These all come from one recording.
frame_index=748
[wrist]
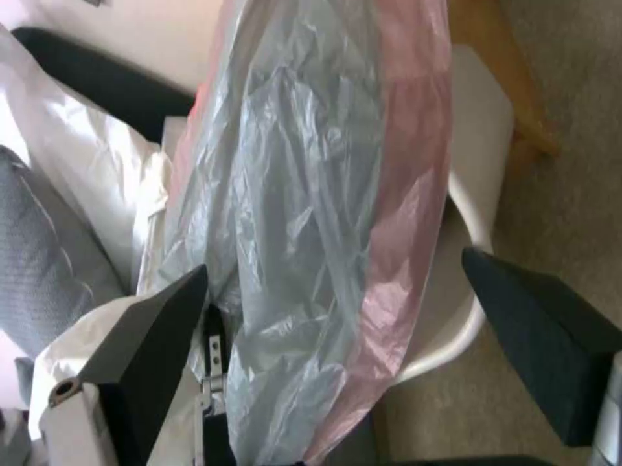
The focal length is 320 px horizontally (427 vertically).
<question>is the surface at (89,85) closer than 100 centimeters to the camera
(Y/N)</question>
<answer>Y</answer>
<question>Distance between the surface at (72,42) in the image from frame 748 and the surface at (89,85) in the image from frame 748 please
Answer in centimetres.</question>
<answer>7.1</answer>
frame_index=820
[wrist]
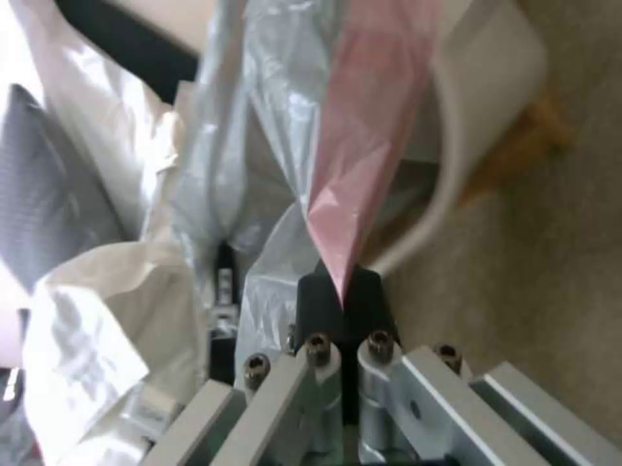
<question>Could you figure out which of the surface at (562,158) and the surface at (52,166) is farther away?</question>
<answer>surface at (52,166)</answer>
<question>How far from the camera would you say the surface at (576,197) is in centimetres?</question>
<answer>47.6</answer>
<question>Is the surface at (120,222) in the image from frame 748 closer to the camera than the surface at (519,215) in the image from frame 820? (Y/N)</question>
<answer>N</answer>
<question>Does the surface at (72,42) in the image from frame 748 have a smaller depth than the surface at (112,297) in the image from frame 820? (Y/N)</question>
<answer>N</answer>
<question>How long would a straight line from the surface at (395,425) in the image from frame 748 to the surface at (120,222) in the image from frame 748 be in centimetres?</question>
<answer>69.3</answer>
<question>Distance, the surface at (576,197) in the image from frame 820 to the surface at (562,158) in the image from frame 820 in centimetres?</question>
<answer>5.4</answer>
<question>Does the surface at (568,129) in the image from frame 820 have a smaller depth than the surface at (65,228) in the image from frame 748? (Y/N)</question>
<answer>Y</answer>
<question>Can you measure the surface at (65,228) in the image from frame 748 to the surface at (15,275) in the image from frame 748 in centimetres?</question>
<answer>9.7</answer>
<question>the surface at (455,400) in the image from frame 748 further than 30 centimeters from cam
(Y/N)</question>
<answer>Y</answer>
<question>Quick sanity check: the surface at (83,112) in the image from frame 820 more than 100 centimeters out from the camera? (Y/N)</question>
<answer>N</answer>
